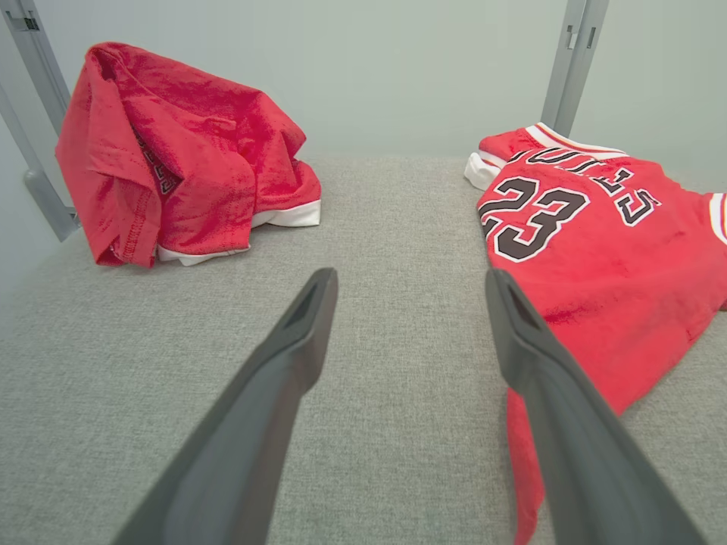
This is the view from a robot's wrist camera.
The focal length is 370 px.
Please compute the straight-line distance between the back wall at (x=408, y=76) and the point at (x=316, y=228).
about 18.8 inches
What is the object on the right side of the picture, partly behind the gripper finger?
A red sports jersey.
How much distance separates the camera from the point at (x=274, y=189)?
about 11.7 inches
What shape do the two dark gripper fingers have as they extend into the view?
They are elongated and taper toward rounded tips.
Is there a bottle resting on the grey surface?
No, there is not.
